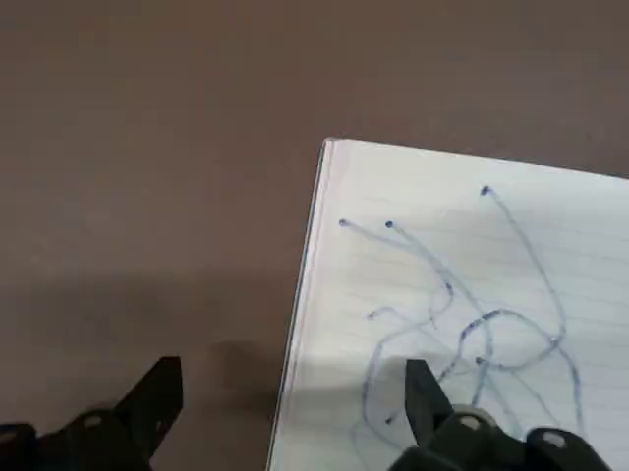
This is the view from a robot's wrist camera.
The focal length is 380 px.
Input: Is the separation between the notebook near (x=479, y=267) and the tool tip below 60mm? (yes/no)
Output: No.
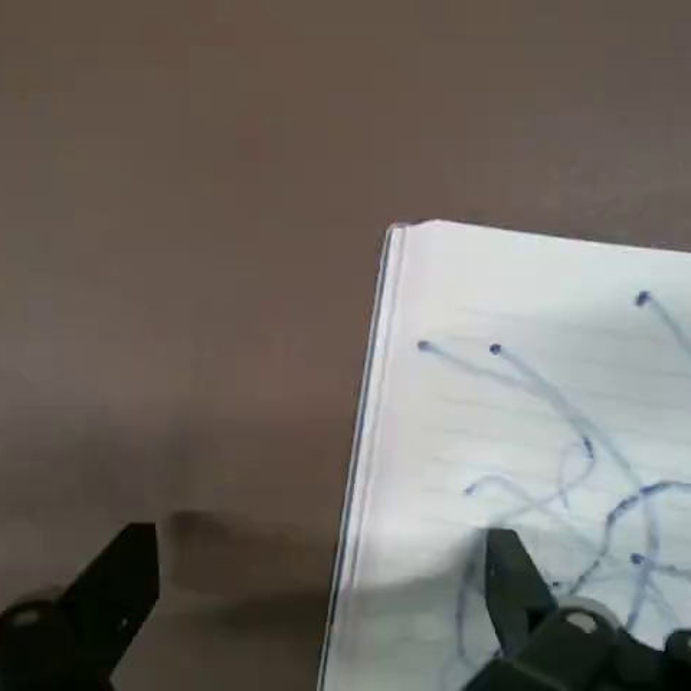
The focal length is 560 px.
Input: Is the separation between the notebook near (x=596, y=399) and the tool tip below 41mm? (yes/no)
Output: No.
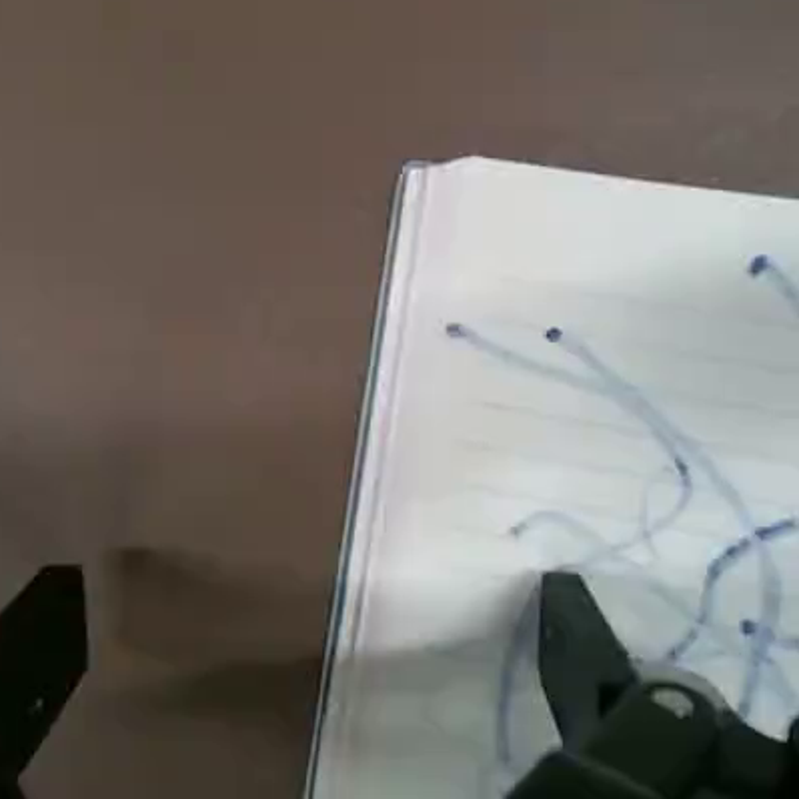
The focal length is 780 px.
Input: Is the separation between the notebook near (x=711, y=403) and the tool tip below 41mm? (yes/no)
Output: No.
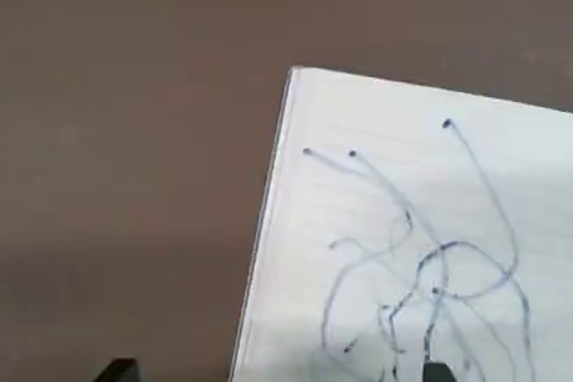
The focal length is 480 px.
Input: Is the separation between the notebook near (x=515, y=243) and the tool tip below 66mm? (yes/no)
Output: No.
